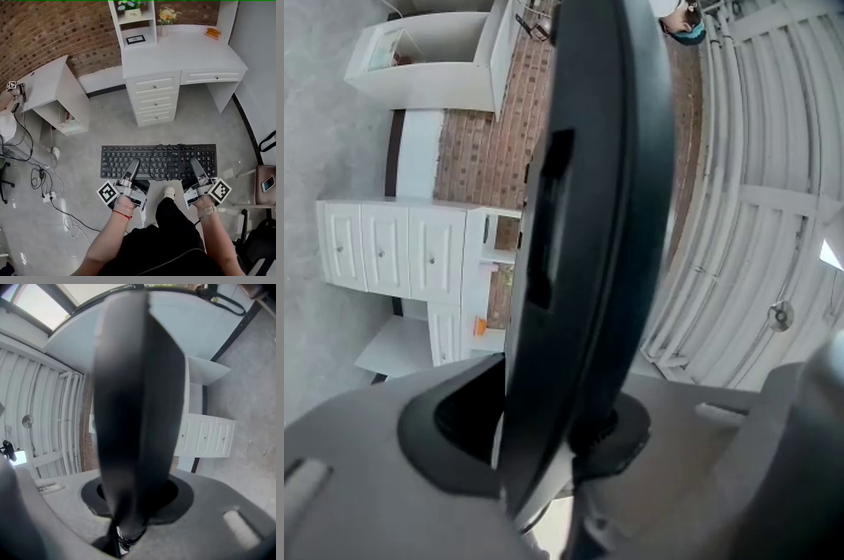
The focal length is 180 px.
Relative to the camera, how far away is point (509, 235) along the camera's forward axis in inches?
49.25

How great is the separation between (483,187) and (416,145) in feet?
1.83

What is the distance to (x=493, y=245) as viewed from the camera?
1153 mm

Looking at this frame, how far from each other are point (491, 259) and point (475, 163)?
67.1cm

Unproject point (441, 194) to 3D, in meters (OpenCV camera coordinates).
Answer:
(-0.800, -0.573, 0.966)

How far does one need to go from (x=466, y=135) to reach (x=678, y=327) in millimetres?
2410

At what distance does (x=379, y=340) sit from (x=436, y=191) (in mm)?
1139

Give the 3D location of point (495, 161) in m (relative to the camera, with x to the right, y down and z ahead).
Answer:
(-0.430, -0.784, 1.008)

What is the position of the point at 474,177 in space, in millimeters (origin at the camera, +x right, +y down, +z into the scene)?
(-571, -688, 998)

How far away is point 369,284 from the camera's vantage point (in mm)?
503

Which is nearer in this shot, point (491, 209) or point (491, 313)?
point (491, 209)

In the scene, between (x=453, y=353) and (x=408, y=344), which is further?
(x=408, y=344)

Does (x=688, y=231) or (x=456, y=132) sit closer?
(x=456, y=132)

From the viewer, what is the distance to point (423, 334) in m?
1.09

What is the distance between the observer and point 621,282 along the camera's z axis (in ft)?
0.14

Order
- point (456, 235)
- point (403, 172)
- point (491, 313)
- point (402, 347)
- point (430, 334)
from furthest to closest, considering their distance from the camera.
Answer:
point (491, 313), point (402, 347), point (403, 172), point (430, 334), point (456, 235)

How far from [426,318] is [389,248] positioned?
0.97 meters

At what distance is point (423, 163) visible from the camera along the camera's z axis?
2.703ft

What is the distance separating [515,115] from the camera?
0.92 m

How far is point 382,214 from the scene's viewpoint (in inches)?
17.04

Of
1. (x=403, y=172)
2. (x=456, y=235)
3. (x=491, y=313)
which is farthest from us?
(x=491, y=313)

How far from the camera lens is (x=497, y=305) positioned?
147.0 cm

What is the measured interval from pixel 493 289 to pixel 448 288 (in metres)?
0.79
